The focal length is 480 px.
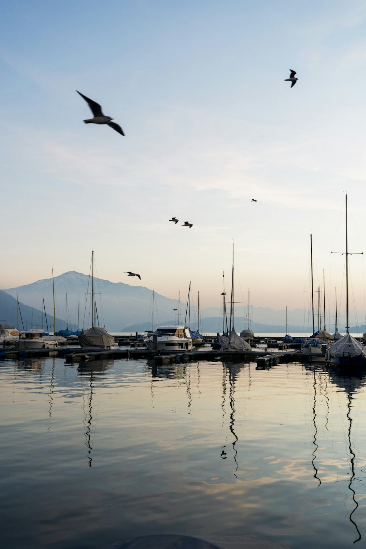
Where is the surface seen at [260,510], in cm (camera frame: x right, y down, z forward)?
(169, 515, 1044)

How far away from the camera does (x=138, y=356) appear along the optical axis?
206 feet

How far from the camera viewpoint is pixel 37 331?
74.2 metres

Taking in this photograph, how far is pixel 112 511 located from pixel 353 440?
33.9 feet

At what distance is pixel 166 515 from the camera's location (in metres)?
10.1

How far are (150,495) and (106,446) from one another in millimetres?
4998

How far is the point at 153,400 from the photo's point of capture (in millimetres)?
26469

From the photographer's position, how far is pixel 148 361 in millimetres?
56531

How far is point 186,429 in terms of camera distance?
61.7 feet

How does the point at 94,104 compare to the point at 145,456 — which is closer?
the point at 145,456

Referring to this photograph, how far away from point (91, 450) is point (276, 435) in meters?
6.92

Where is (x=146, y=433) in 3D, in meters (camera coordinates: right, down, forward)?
(-1.39, 5.98, 18.05)

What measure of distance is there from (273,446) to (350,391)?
17.4 m

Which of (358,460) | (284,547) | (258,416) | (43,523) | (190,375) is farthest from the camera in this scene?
(190,375)

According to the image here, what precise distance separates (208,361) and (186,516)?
49664 mm

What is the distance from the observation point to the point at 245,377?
4072 cm

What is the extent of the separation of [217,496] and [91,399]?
16.4 m

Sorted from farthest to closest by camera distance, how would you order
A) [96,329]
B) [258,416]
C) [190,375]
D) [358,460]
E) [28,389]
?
[96,329]
[190,375]
[28,389]
[258,416]
[358,460]

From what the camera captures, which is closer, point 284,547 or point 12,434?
point 284,547

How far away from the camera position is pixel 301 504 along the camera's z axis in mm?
10820

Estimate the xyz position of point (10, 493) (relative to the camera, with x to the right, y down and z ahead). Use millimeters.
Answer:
(-4106, 5214, 11422)

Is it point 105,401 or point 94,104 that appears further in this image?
point 105,401

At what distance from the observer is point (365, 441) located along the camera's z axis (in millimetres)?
16875
